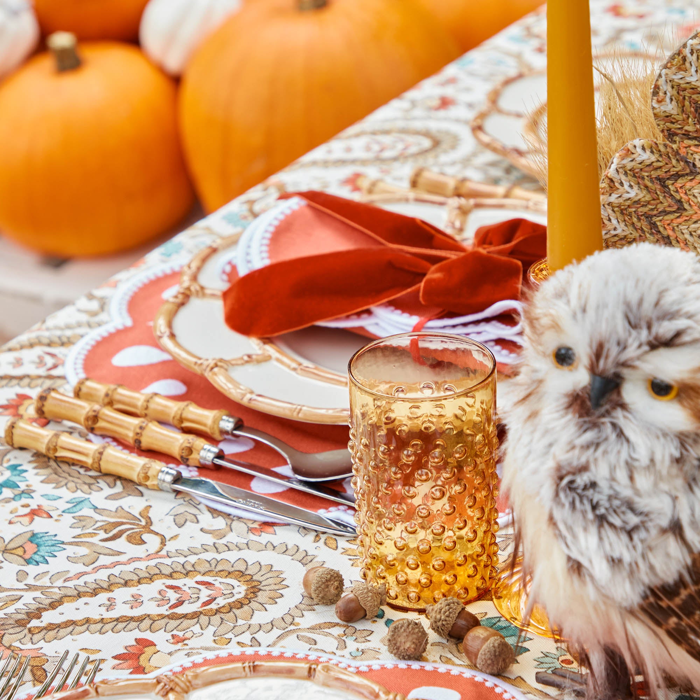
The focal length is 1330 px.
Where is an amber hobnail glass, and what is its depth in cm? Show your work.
Location: (425, 465)
Opposite edges: (418, 333), (431, 602)
Size in the image = √((431 − 418)² + (602 − 333)²) = 269 px
Real size ≈ 13.1 cm
Distance = focal length × real size ÷ size in the image = 1330 × 13.1 ÷ 269 = 64.8 cm
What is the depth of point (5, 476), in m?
0.788
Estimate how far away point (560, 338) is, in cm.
53.1
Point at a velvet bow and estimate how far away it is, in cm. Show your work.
Location: (383, 269)
Opposite edges: (223, 294), (545, 247)
Size in the image = √((545 − 223)² + (294 − 247)²) = 325 px
Real size ≈ 20.1 cm
Distance = focal length × real size ÷ size in the image = 1330 × 20.1 ÷ 325 = 82.3 cm
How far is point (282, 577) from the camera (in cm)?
69.7
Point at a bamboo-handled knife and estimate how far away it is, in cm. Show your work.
Location: (163, 439)
Opposite edges: (37, 400), (353, 504)
Size in the image = √((353 − 37)² + (504 − 400)²) = 333 px
Real size ≈ 19.7 cm
Distance = focal length × real size ÷ size in the image = 1330 × 19.7 ÷ 333 = 78.7 cm
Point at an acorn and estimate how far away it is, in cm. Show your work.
Location: (450, 618)
Opposite edges: (425, 609), (476, 625)
Size in the image = √((476 − 425)² + (625 − 609)²) = 53 px
Real size ≈ 2.6 cm
Distance = focal length × real size ÷ size in the image = 1330 × 2.6 ÷ 53 = 65.2 cm
